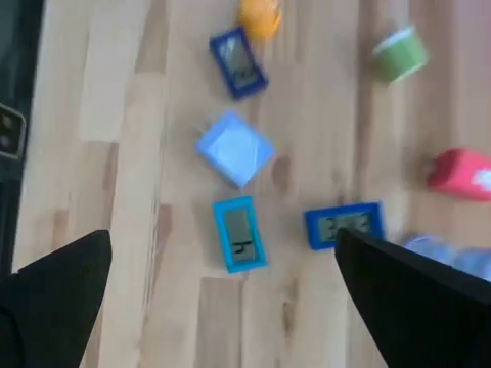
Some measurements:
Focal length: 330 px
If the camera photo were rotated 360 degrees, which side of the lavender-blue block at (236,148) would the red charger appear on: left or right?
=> Right.
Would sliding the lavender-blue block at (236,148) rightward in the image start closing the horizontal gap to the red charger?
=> Yes.
